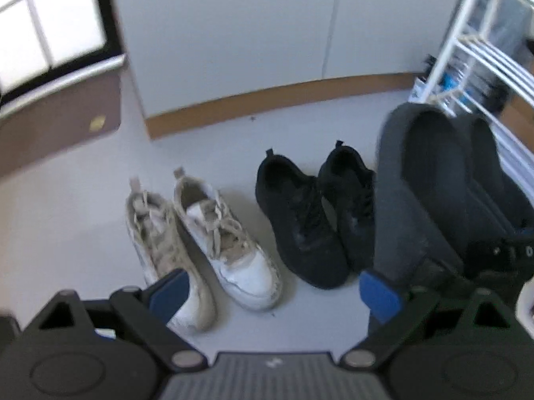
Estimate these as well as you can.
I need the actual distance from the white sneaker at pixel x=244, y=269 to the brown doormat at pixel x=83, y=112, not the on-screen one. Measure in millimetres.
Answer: roughly 766 millimetres
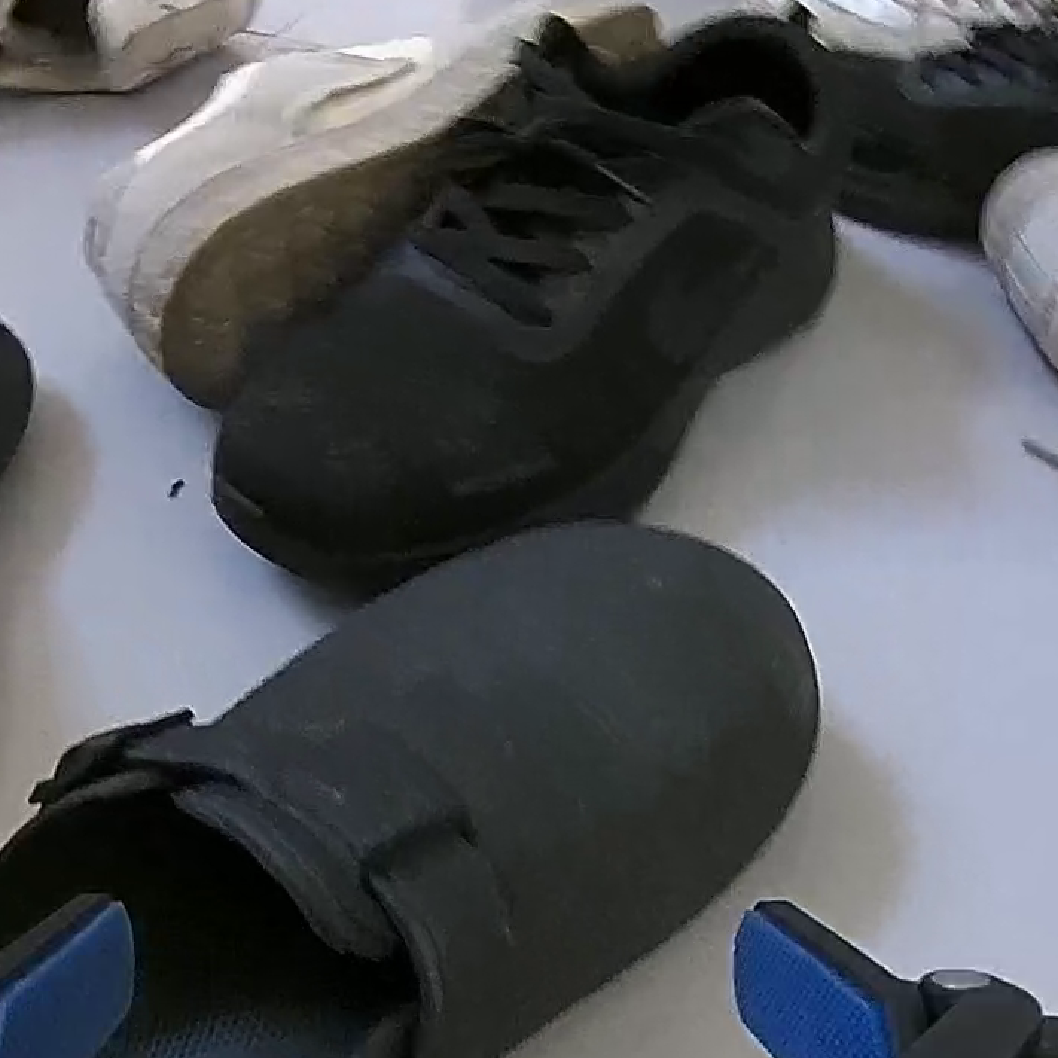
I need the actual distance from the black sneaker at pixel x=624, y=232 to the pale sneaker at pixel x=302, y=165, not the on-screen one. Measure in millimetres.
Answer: roughly 102 millimetres
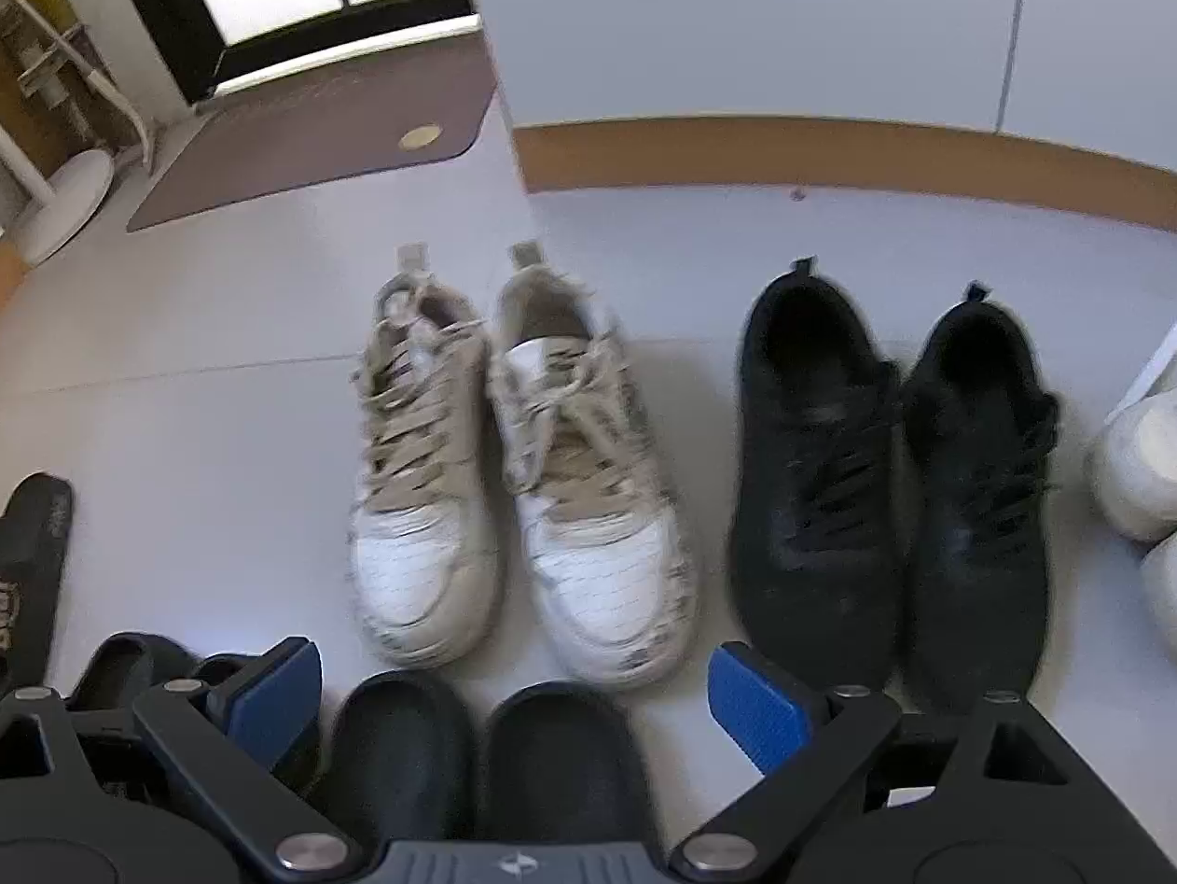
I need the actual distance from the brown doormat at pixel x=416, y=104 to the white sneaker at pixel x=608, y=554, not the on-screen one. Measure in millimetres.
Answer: roughly 780 millimetres
